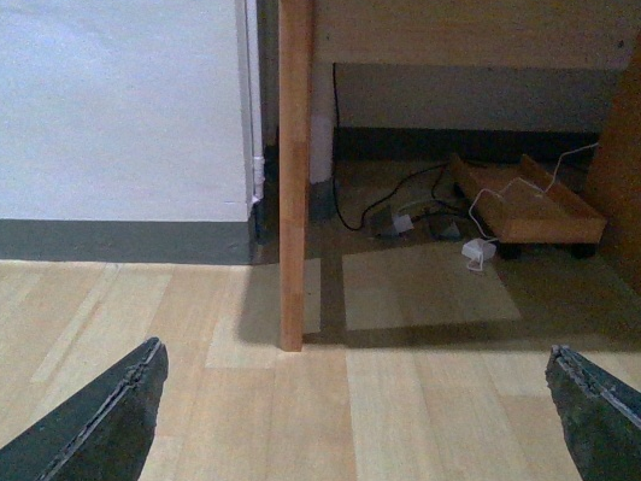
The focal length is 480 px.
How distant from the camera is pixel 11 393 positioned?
741 mm

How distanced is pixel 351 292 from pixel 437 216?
1.393 feet

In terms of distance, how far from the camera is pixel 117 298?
960 millimetres

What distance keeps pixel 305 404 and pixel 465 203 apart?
32.94 inches

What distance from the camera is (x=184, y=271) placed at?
104.7cm

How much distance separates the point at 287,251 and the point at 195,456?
316 mm

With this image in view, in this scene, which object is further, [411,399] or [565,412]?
[411,399]

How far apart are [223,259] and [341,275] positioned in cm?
27.3

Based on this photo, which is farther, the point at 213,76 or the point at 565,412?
the point at 213,76

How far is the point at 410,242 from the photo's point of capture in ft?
3.856

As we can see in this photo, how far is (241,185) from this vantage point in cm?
100.4

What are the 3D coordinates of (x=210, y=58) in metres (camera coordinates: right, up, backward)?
(-0.202, 0.332, -0.886)

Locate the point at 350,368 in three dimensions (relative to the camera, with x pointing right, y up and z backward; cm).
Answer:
(5.0, -21.7, -80.9)

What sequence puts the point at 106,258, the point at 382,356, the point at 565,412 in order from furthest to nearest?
the point at 106,258, the point at 382,356, the point at 565,412

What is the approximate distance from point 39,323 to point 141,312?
18.7 centimetres

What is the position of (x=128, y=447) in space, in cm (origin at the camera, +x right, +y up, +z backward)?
(-3.4, -3.6, -8.2)

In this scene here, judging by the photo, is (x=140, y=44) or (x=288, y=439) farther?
(x=140, y=44)

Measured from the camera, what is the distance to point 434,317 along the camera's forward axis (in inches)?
36.80

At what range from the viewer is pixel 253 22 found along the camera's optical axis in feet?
2.875

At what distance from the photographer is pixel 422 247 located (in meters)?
1.160

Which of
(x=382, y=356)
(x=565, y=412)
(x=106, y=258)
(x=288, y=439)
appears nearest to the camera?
(x=565, y=412)

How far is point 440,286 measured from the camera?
102.7cm

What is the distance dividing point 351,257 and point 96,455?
104.2 cm
